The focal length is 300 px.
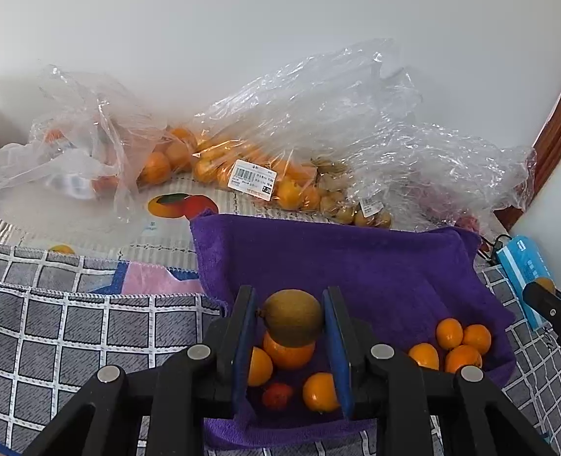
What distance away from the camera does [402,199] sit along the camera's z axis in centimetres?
37.6

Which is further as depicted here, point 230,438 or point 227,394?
point 230,438

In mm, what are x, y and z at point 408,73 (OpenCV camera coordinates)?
(193, -232, 381)

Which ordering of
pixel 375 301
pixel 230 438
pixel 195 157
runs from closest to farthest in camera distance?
pixel 230 438 → pixel 375 301 → pixel 195 157

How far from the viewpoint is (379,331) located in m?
0.282

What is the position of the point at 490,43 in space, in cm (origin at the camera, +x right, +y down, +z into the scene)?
(34.8, -30.5, 33.9)

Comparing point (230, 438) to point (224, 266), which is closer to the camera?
point (230, 438)

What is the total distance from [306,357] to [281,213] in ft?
0.628

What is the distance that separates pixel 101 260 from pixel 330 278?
0.236m

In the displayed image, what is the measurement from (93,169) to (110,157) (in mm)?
17

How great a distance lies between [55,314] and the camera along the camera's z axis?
0.201m

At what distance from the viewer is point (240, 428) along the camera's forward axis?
160 mm

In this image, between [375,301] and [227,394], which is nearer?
[227,394]

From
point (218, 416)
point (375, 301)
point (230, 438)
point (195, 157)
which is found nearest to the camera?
point (218, 416)

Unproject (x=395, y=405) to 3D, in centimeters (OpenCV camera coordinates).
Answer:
(2.6, 4.1, 5.7)

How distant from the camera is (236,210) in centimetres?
35.5

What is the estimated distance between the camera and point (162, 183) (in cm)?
34.9

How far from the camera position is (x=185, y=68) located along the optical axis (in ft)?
1.129

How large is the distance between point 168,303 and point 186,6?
340 mm

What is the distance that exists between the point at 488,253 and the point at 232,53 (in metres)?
0.510

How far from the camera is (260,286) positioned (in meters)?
0.281

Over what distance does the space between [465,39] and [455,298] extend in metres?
0.393

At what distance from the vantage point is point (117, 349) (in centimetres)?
20.3
